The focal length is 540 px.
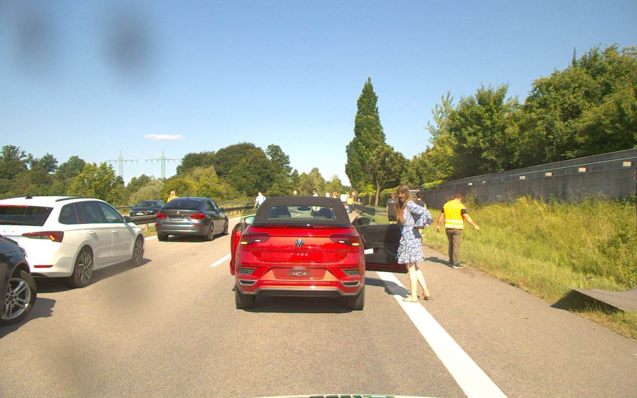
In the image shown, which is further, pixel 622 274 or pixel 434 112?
pixel 434 112

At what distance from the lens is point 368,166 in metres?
56.3

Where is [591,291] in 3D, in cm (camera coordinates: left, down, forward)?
(-413, 141, 826)

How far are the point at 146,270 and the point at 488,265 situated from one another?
742 cm

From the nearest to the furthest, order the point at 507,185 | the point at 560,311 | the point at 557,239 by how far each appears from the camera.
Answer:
the point at 560,311 → the point at 557,239 → the point at 507,185

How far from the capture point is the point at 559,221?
16.2m

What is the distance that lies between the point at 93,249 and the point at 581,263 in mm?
10453

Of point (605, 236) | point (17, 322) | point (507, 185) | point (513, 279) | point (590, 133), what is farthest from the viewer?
point (507, 185)

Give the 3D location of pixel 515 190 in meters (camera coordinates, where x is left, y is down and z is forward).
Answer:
(-8.46, -0.22, 23.70)

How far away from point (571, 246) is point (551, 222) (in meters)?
1.95

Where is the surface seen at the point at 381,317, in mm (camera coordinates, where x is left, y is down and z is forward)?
(-755, 1512, 6983)

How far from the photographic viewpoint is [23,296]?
6.41 m

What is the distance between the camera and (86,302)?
774cm

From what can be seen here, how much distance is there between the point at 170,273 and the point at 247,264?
4.51 metres

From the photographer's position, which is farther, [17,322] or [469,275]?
[469,275]

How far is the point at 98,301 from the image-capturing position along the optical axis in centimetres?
768

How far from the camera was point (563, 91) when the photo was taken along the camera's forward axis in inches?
823

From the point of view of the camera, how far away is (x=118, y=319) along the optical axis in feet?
21.9

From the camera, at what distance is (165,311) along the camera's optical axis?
7.19 m

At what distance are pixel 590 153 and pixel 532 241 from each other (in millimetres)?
5509

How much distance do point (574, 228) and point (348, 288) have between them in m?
10.4

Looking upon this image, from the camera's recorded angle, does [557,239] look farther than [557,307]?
Yes

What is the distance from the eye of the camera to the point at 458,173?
121 feet
